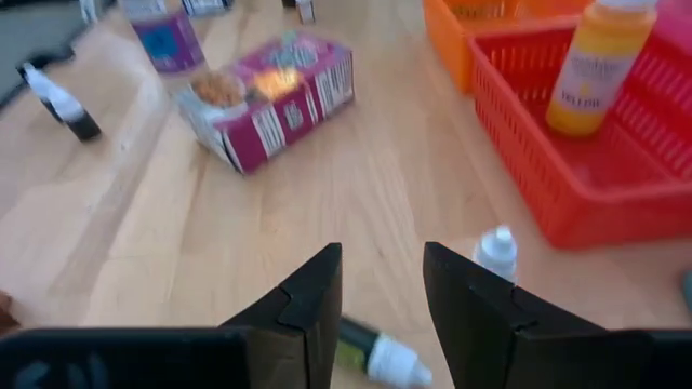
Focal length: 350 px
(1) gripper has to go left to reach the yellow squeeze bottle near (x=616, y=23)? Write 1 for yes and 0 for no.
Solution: 0
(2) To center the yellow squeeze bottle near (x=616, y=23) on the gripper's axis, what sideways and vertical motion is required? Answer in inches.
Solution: 5.2 inches to the right, 3.0 inches up
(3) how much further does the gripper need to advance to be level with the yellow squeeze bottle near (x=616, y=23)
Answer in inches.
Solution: approximately 4.2 inches
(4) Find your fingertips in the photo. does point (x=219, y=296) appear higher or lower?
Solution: lower
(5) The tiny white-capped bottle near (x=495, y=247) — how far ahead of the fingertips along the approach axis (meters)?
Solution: approximately 0.027 meters
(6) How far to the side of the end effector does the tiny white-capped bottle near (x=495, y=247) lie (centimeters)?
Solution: 4.8 centimeters to the right
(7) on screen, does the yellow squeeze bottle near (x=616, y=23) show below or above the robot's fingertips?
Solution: above
